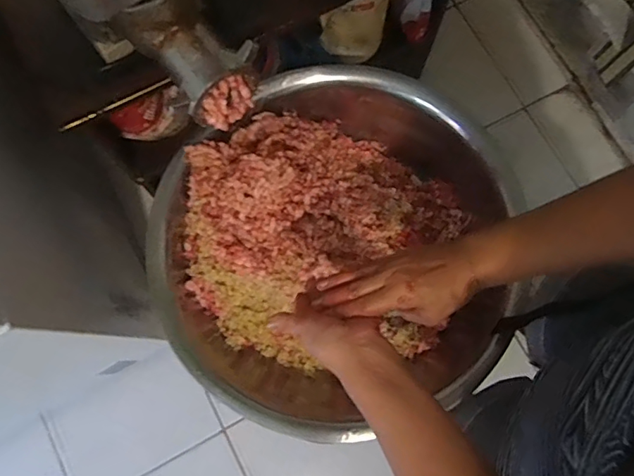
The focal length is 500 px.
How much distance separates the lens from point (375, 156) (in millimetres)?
941

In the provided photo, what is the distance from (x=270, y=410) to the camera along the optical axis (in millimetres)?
765

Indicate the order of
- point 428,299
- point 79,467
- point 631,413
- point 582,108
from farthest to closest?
point 582,108
point 79,467
point 428,299
point 631,413

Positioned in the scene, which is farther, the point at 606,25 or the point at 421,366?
the point at 606,25

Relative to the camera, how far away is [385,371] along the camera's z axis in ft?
1.514

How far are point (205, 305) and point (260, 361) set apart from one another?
0.465 ft

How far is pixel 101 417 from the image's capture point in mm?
1263

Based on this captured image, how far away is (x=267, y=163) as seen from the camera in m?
0.755

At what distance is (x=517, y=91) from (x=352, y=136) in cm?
85.8

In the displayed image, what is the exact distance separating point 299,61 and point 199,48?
42.9 centimetres

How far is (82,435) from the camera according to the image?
1.251m

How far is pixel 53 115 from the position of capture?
1151 mm

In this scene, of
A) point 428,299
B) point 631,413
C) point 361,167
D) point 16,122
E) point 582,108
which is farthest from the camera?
point 582,108

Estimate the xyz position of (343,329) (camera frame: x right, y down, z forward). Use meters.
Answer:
(0.026, 0.091, 0.499)

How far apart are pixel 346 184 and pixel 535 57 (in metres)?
1.078

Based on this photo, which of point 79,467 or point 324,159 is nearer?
point 324,159

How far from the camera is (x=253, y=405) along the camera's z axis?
2.516 ft

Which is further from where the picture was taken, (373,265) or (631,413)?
(373,265)

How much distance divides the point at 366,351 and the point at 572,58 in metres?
1.398

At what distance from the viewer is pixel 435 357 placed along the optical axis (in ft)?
2.892

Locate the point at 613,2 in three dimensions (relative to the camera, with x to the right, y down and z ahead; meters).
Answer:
(0.814, -0.646, 1.367)

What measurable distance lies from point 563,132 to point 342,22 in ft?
2.980

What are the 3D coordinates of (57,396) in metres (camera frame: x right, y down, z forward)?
(-0.649, 0.397, 1.246)
